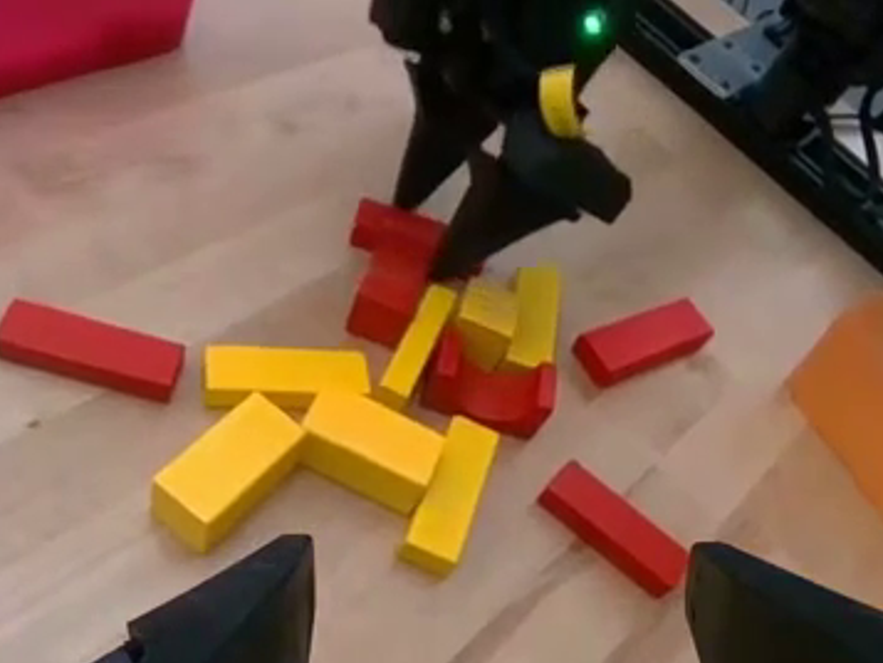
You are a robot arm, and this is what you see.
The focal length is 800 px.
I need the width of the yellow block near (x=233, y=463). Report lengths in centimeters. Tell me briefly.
The yellow block near (x=233, y=463) measures 3.4 cm across.

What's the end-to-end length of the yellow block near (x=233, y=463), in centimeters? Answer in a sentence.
The longest measurement of the yellow block near (x=233, y=463) is around 6.5 cm.

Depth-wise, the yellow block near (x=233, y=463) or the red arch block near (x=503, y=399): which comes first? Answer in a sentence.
Of the yellow block near (x=233, y=463) and the red arch block near (x=503, y=399), the one in front from the camera's view is the yellow block.

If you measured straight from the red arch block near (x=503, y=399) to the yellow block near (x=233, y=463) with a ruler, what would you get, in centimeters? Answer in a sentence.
From the red arch block near (x=503, y=399) to the yellow block near (x=233, y=463) it is 14.5 cm.

